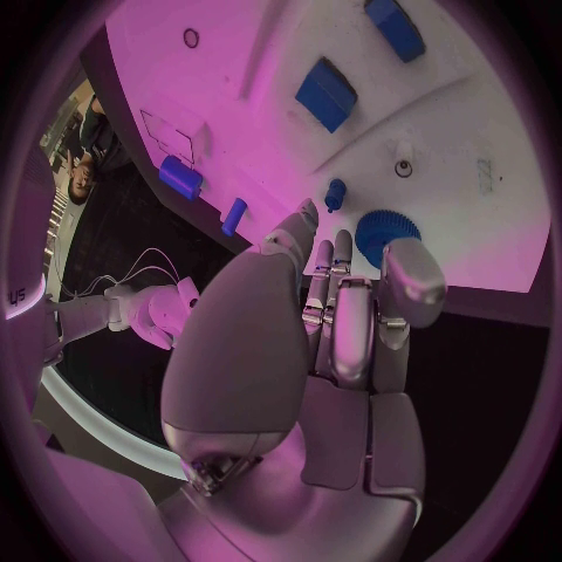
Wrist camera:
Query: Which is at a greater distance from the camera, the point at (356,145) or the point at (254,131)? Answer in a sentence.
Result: The point at (254,131) lies farther out.
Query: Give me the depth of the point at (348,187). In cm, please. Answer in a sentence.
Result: The camera is 10.8 centimeters from the point at (348,187).
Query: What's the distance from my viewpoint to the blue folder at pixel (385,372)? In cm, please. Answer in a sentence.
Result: There isn't a blue folder in this view.
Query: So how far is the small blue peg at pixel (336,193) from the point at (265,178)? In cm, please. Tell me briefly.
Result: About 7.7 centimeters, straight-line.
